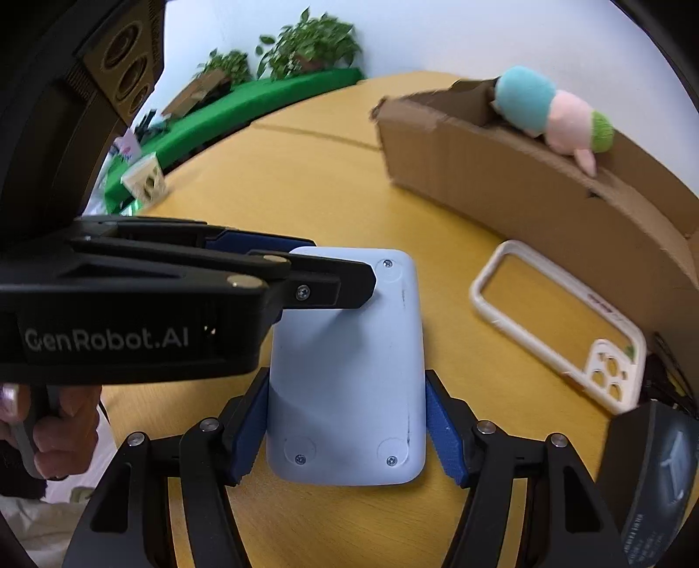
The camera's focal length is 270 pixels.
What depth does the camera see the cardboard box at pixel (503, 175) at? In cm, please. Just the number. 14.0
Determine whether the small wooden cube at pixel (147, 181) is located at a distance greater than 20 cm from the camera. yes
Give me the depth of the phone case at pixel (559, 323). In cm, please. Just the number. 13.1
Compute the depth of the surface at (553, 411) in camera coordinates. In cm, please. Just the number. 10.5
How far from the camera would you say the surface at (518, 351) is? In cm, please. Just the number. 12.9
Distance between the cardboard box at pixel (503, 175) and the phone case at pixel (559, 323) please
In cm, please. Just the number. 10.3
